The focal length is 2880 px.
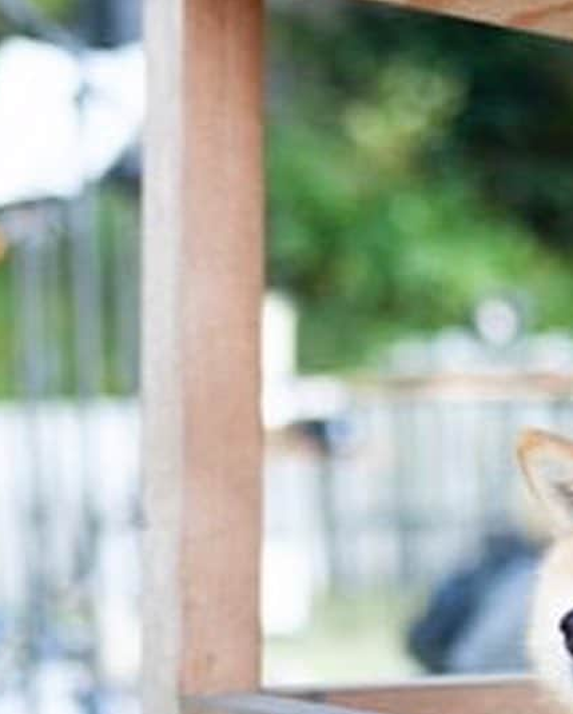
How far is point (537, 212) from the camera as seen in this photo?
11478mm

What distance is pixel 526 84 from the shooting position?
10.8 m

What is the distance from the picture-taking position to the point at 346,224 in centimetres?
1174

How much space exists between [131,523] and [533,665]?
451cm

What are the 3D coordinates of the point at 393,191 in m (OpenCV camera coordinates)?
(0.44, -0.68, 11.81)

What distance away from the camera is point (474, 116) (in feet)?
36.7

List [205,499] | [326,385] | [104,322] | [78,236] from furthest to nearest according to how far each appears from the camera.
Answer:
[104,322], [326,385], [78,236], [205,499]

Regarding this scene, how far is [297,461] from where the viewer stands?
8.95 meters

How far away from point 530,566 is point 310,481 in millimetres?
4199

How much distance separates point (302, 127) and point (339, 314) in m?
0.79

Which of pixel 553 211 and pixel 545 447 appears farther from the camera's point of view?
pixel 553 211

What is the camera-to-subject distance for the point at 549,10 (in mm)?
1592

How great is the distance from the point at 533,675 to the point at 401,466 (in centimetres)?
702

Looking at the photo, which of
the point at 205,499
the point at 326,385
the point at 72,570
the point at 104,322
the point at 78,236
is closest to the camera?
the point at 205,499

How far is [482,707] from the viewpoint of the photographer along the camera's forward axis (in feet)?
7.20

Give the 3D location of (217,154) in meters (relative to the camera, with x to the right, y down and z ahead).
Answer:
(-0.04, -0.13, 1.83)

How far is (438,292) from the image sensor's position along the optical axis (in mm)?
11671

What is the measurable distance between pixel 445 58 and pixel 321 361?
5.11ft

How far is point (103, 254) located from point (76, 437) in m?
2.77

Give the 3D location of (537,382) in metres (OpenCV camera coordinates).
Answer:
(0.74, 0.07, 8.48)

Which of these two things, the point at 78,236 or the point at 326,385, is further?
the point at 326,385

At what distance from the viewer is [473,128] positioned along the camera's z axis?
37.0ft
